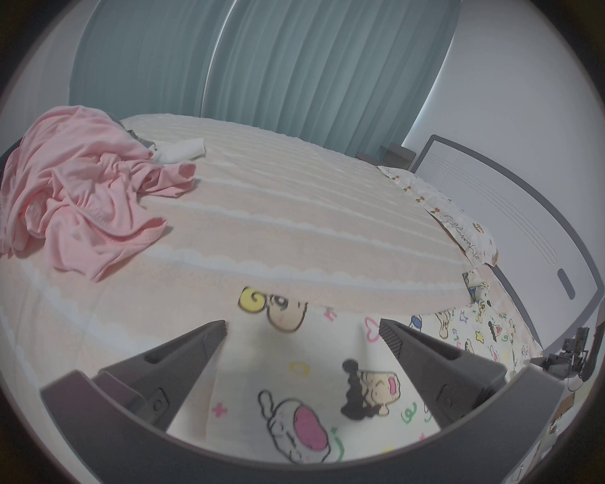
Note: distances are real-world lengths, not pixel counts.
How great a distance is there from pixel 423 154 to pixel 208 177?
144.2cm

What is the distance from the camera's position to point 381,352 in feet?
0.347

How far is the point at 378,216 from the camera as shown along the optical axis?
330mm

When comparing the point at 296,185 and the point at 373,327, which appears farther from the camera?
the point at 296,185

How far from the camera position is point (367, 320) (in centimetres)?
12.2

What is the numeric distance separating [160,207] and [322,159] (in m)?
0.565

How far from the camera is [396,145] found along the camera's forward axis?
1.214 meters

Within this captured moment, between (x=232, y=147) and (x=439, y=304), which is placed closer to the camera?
(x=439, y=304)

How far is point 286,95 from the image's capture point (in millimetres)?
883

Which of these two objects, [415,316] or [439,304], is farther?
[439,304]

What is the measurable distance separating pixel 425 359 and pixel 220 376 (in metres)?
0.100

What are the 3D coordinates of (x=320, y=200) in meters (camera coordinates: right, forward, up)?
(0.035, 0.286, 0.074)

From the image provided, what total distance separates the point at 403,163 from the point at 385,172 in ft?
1.815

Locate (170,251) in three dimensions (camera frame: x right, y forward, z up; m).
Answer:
(-0.114, 0.119, -0.008)

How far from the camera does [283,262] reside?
0.153 m

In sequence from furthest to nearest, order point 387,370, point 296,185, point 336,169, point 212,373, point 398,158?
1. point 398,158
2. point 336,169
3. point 296,185
4. point 387,370
5. point 212,373

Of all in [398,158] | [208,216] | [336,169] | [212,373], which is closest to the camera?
[212,373]

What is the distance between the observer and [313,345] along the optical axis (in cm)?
9.5

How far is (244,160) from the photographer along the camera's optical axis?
0.329 meters

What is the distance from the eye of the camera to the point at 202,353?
63 millimetres

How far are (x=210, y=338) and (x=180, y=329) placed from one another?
31 millimetres

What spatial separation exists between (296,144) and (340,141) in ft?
2.440

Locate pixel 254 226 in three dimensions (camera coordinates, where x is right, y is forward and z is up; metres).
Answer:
(-0.053, 0.178, 0.018)
